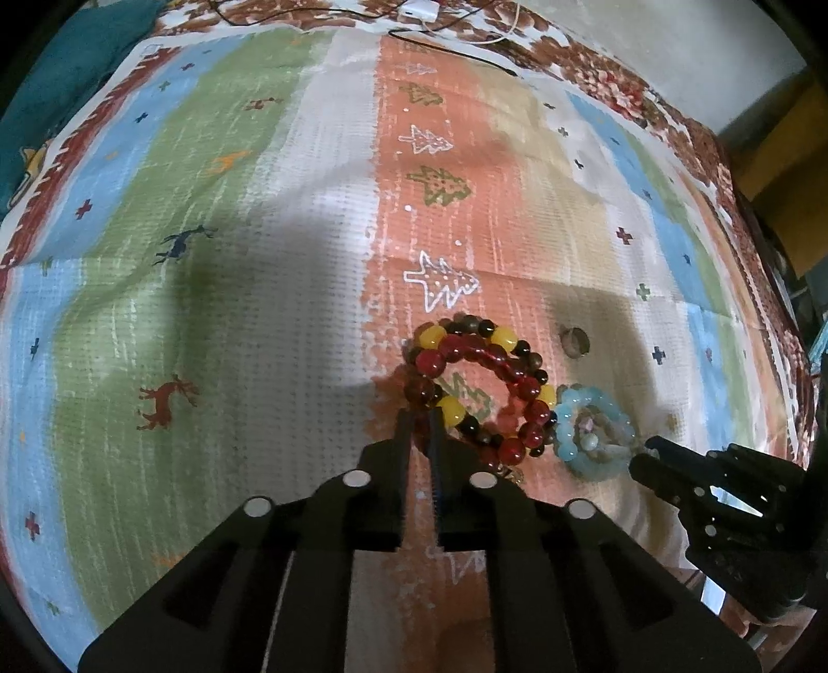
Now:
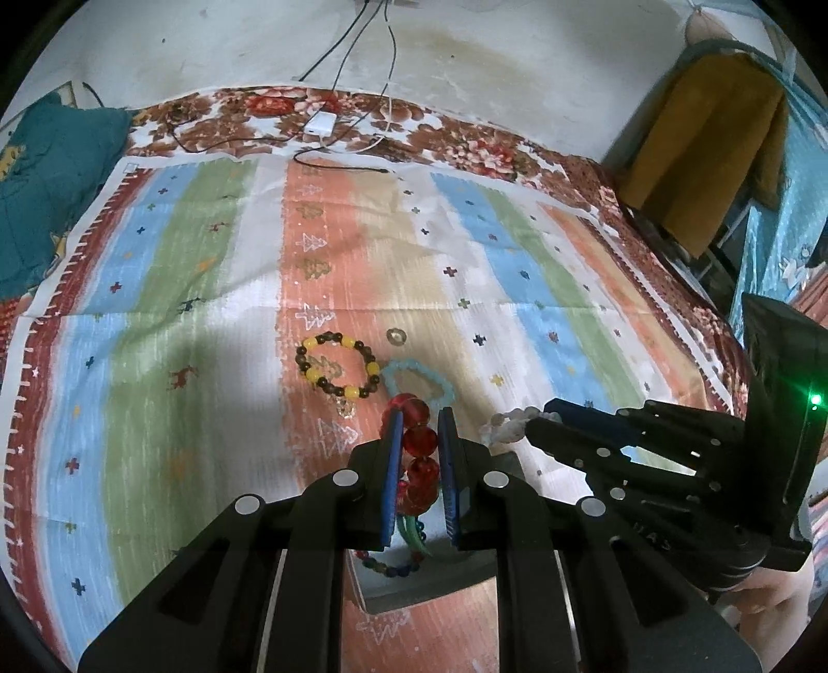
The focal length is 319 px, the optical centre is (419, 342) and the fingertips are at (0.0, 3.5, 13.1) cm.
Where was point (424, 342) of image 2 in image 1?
[606, 353]
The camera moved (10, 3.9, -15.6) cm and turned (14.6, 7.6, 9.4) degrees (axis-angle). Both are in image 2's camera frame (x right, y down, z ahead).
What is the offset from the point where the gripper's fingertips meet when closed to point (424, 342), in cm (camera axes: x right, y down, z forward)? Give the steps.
Same point in image 1: (606, 353)
Lens distortion: too large to triangulate
Depth: about 35.7 cm
Right of the camera = (x - centre x) * depth / focal length = (424 - 419) * 35.7 / 319 = 0.6 cm
Down from the camera = (y - centre y) * depth / focal length = (342 - 342) * 35.7 / 319 = 0.0 cm
From the fingertips = (right, down, depth) - fingertips = (0.6, 0.0, 35.7) - (0.0, 3.5, 13.1) = (0.6, -3.5, 22.6) cm
Would closing now pinch that exact spot? no
